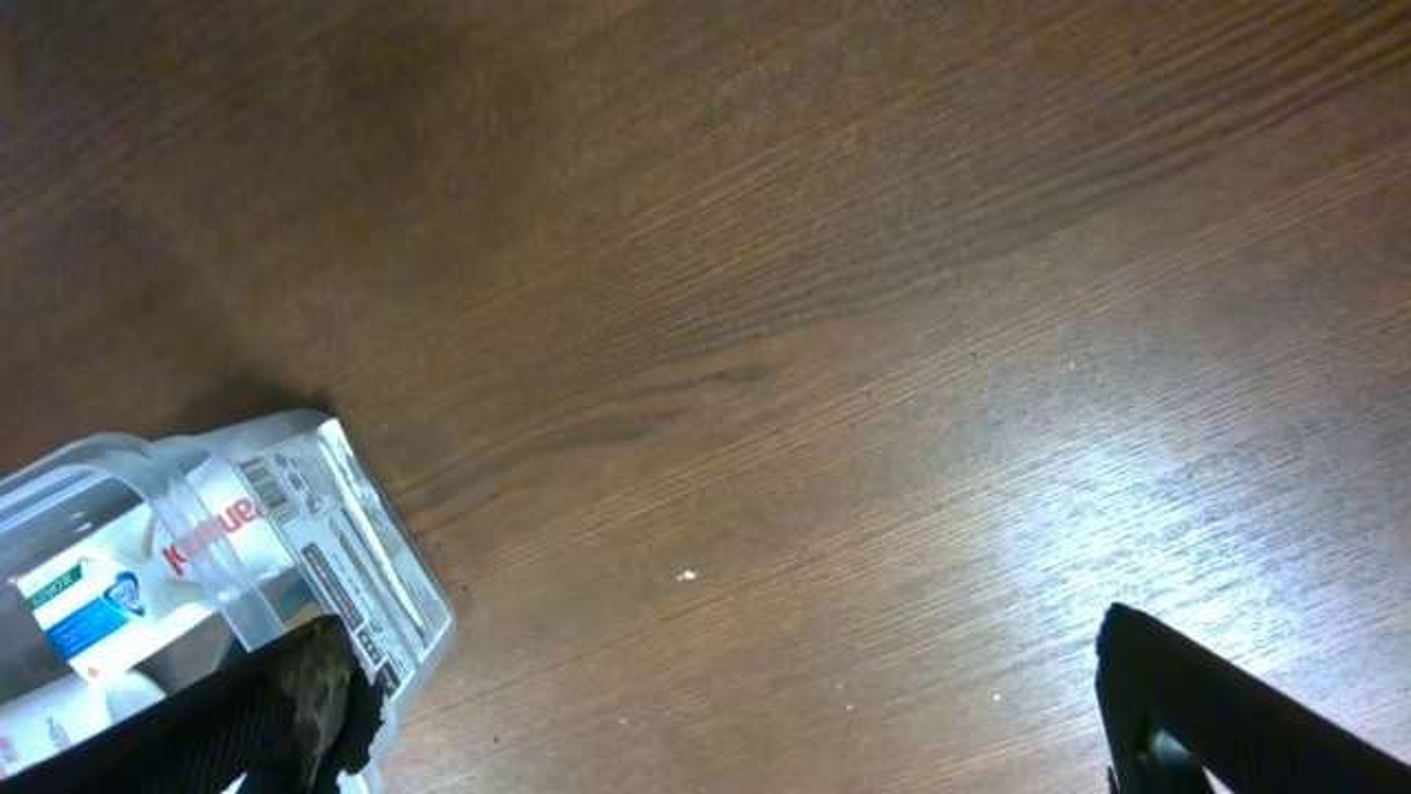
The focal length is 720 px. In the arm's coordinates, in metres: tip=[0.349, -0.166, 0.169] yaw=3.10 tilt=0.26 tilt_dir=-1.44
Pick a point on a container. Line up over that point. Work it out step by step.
Container: pixel (188, 541)
Where the gripper would land: (723, 404)
Error right in the picture ≈ -0.140 m
Error up in the picture ≈ -0.020 m
Picture right, in the arm's axes = (cos(yaw), sin(yaw)) = (cos(3.10), sin(3.10)) = (-0.999, 0.042)
Picture up, in the arm's axes = (-sin(yaw), cos(yaw)) = (-0.042, -0.999)
Move = error right · picture right + error up · picture up = -0.140 · (-0.999, 0.042) + (-0.020) · (-0.042, -0.999) = (0.141, 0.014) m
New position = tip + move = (0.349, -0.166) + (0.141, 0.014) = (0.490, -0.152) m
Distance to move = √(0.141² + 0.014²) = 0.142 m
Already lined up (within 0.02 m)? 0.142 ≥ 0.02, so no
